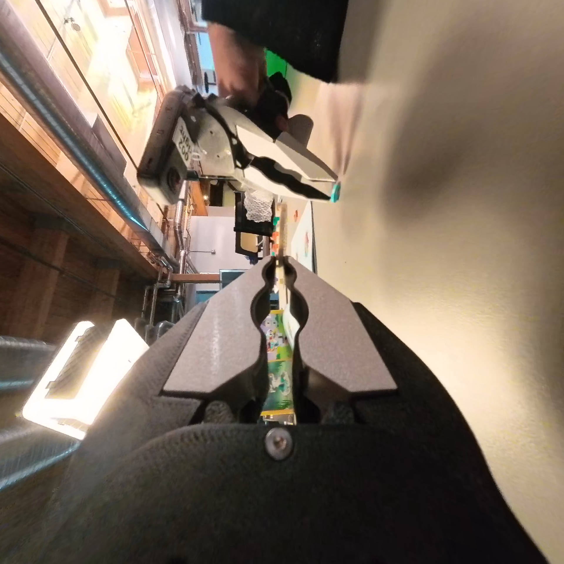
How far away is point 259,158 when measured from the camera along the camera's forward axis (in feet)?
0.833

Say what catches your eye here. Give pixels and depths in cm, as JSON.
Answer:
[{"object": "round plate", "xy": [283, 226], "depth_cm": 14.4}]

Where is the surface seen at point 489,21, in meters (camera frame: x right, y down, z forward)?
(0.075, -0.094, 0.085)

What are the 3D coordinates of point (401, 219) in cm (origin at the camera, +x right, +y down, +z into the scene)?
(6.9, -3.6, 13.6)

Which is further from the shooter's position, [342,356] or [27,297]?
[27,297]

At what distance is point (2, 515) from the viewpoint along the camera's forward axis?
231.5 centimetres

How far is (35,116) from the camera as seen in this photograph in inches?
86.70

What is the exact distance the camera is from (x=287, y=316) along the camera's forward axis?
411mm

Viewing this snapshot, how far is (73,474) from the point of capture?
49 mm

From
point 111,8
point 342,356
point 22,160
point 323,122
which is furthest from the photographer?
point 111,8

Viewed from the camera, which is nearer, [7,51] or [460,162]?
[460,162]

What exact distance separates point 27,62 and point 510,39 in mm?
3244

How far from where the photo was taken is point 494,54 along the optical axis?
3.31 inches

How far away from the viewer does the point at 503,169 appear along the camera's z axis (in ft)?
0.265

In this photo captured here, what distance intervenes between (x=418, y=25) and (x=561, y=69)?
92 millimetres

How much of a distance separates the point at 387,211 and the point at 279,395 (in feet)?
1.225

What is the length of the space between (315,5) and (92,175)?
3702 mm

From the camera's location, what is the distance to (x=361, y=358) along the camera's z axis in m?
0.073
